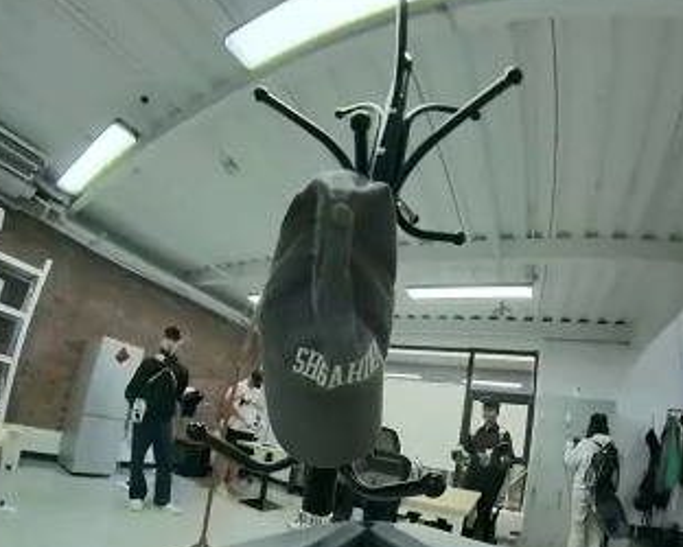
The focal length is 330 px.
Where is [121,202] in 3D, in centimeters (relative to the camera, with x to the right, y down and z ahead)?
(-178.2, -67.0, 252.5)

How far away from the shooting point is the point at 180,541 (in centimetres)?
138.3

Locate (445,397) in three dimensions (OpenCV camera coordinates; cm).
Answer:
(105.0, 119.9, 299.1)

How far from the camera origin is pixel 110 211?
104.03 inches

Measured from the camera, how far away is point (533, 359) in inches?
106.71

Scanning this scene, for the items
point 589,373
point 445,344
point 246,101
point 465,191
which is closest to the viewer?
point 246,101

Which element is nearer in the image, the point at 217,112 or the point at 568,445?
the point at 217,112

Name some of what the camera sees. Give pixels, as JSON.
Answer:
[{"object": "cap", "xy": [325, 322]}]

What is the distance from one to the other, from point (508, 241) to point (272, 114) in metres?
1.592

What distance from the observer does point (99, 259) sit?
2803 millimetres

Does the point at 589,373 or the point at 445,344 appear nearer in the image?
the point at 589,373

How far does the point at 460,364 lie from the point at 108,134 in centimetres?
328.0

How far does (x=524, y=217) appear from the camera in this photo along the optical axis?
188.6cm

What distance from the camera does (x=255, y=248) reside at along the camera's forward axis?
9.530 feet

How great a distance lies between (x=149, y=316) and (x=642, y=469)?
486.1 centimetres

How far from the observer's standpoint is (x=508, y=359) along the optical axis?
9.271ft

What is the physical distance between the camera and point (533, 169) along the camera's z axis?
1592 millimetres

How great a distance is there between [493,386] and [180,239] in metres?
3.235
